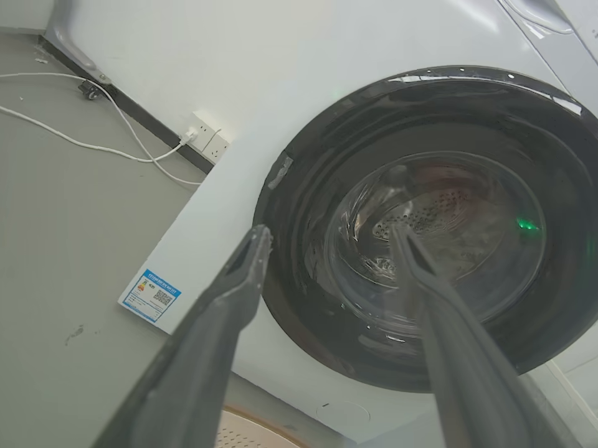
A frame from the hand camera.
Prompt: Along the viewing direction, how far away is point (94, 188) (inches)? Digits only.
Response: 31.8

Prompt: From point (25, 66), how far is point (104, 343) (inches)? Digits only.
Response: 35.2

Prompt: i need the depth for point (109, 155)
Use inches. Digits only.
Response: 36.3

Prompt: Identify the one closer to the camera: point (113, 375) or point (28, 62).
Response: point (113, 375)

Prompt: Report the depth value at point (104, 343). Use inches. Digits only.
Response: 22.8

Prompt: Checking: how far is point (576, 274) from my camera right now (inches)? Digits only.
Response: 14.5

